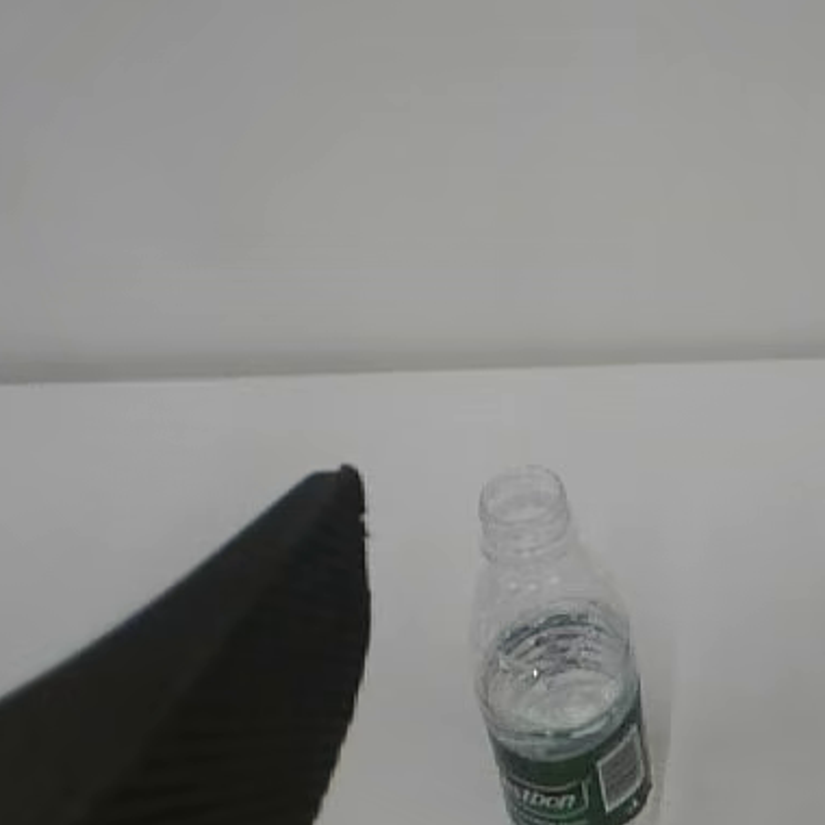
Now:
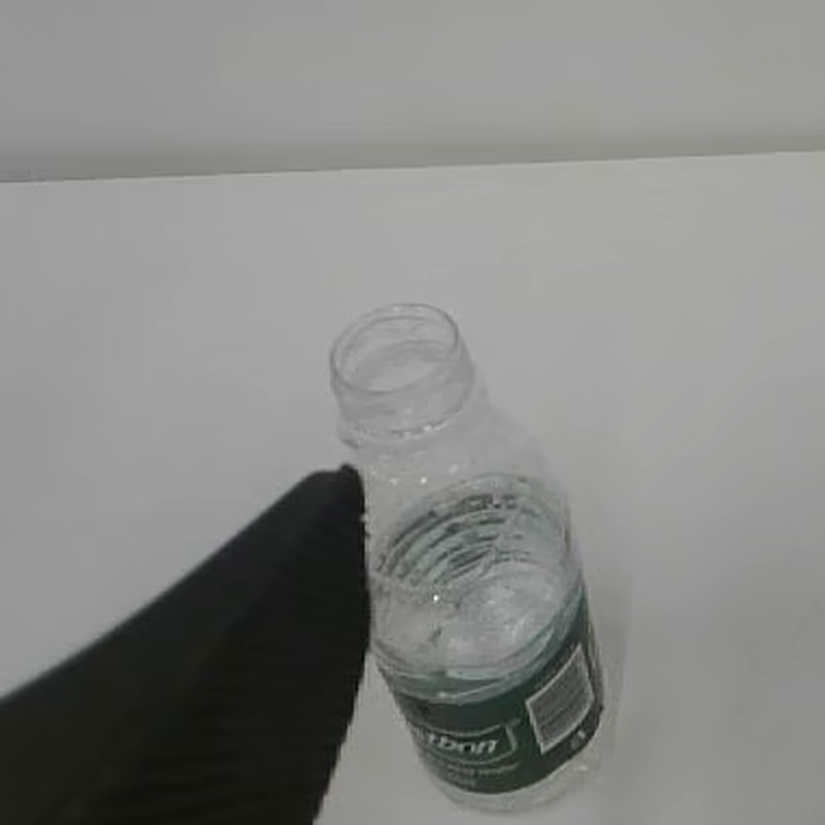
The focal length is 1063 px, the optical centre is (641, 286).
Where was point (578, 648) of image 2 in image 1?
[634, 728]
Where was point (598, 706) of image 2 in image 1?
[647, 783]
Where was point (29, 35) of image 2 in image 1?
[200, 265]
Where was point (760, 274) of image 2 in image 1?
[775, 457]
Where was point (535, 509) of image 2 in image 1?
[603, 626]
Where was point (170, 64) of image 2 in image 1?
[307, 287]
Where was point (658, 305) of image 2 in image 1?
[692, 481]
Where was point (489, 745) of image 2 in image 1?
[569, 800]
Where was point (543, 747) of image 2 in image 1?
[607, 807]
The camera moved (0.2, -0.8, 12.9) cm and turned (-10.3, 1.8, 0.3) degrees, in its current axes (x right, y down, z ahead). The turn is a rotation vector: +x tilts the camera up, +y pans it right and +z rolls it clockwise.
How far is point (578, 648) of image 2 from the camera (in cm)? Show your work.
Same point in image 1: (634, 728)
Lens distortion: small
Without the rotation = (634, 728) rotated by (10.3, -1.8, -0.3) degrees = (604, 518)
Parallax in y = 518 - 648 = -130 px
Pixels from centre = 518 - 286 = 232 px
Depth = (focal length * move down - pixels from centre * move ahead) / parallax = (1063 * (-0.8) - 232 * 12.9) / (-130) = (-850.4 - 2992.8) / (-130) = -3843.2 / (-130) = 29.6 cm
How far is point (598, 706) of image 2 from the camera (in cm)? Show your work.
Same point in image 1: (647, 783)
Lens distortion: small
Without the rotation = (647, 783) rotated by (10.3, -1.8, -0.3) degrees = (616, 566)
Parallax in y = 566 - 706 = -140 px
Pixels from centre = 566 - 286 = 280 px
Depth = (focal length * move down - pixels from centre * move ahead) / parallax = (1063 * (-0.8) - 280 * 12.9) / (-140) = (-850.4 - 3612) / (-140) = -4462.4 / (-140) = 31.9 cm
